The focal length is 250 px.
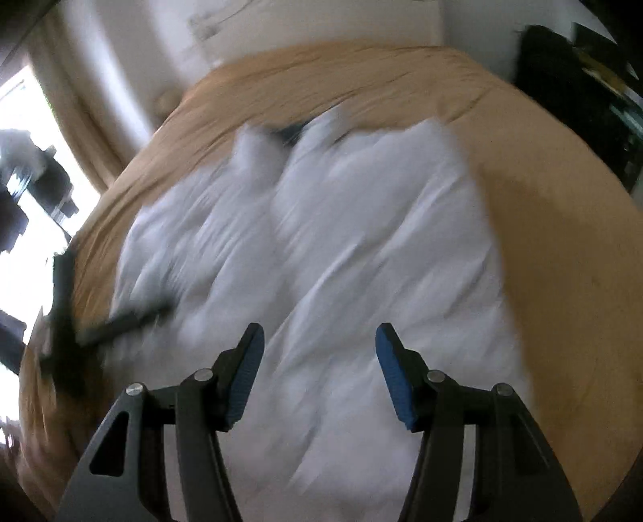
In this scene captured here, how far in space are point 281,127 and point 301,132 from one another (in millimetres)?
109

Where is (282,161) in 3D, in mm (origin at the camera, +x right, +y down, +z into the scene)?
(-44, -136, 284)

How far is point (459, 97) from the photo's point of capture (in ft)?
1.23

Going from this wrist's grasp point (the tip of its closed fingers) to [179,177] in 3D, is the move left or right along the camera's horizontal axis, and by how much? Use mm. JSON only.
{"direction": "left", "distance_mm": 258}

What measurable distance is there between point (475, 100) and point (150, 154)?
32.99 inches

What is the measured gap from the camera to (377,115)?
35.6 centimetres

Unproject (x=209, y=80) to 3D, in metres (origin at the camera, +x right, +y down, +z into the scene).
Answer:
(-0.568, -1.000, 0.924)

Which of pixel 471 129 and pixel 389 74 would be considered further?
pixel 389 74

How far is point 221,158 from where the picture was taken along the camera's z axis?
376 millimetres

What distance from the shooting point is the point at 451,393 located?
0.06 m

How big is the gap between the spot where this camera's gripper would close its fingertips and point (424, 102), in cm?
48.7

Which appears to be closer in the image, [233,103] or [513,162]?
[513,162]

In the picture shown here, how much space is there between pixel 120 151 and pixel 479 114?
1982mm

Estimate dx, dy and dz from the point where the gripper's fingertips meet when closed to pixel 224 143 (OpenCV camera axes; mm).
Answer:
(-183, -288, 286)

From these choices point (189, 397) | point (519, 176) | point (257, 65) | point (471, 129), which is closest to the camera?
point (189, 397)

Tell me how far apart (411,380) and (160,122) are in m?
1.83

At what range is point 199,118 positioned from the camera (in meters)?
0.59

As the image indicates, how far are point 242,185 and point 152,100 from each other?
65.88 inches

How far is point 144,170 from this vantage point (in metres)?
0.48

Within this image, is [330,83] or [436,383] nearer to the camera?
[436,383]

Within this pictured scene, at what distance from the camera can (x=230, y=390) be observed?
70mm

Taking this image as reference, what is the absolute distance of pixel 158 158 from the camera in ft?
1.62

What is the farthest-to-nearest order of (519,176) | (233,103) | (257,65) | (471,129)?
(257,65)
(233,103)
(471,129)
(519,176)

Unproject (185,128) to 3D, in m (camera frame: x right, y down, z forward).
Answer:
(-0.399, -0.430, 0.577)

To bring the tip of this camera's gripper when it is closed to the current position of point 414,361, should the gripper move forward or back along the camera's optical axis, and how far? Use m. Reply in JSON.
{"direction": "back", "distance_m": 0.046}

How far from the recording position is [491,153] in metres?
0.25

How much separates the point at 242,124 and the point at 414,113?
13.87 inches
